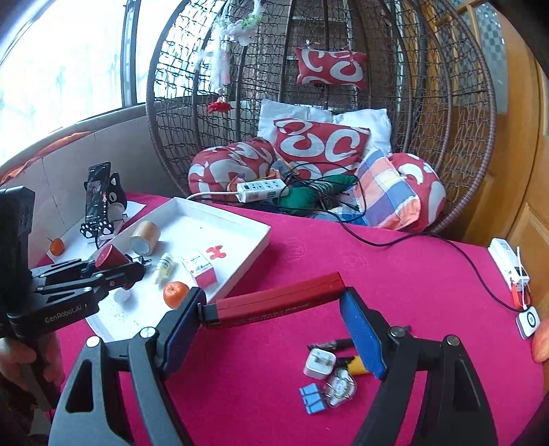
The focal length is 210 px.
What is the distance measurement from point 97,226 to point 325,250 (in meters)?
0.494

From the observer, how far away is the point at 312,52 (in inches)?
25.34

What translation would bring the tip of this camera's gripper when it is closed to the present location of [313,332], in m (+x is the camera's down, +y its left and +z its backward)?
(0.089, -0.050, -0.112)

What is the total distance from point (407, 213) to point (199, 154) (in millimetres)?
550

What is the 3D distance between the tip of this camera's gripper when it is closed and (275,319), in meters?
0.150

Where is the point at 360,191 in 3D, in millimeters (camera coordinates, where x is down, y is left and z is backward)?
(-116, -256, -568)

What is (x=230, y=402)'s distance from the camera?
168 mm

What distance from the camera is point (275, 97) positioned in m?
0.831

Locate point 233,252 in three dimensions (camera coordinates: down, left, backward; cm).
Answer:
(3.5, 6.6, -35.8)

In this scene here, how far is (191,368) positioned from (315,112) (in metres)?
0.973

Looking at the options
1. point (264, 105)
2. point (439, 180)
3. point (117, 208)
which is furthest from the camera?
point (264, 105)

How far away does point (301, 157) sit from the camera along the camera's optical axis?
0.747 m

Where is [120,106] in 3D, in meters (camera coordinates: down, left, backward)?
(-0.507, 0.612, -0.574)

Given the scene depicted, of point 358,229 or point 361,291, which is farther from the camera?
point 358,229

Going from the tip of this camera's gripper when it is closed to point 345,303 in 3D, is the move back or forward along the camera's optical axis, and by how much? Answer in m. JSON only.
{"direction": "back", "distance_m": 0.029}

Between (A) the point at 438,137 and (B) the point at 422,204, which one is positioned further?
(A) the point at 438,137

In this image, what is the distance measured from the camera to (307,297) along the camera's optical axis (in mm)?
100

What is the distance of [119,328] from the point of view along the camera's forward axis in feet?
0.728

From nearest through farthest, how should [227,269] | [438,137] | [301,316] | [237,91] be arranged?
1. [301,316]
2. [227,269]
3. [438,137]
4. [237,91]

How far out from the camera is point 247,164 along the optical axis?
59.9cm

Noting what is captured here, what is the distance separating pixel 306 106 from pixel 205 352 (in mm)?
997

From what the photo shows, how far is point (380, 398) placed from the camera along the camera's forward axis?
0.129ft

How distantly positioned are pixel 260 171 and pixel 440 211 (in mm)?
509

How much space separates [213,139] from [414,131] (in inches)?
30.03

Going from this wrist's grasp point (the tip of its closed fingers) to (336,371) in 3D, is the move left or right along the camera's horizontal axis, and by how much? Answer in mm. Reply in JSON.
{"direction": "right", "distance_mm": 67}

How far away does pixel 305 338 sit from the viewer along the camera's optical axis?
0.770ft

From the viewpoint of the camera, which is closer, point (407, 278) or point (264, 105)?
point (407, 278)
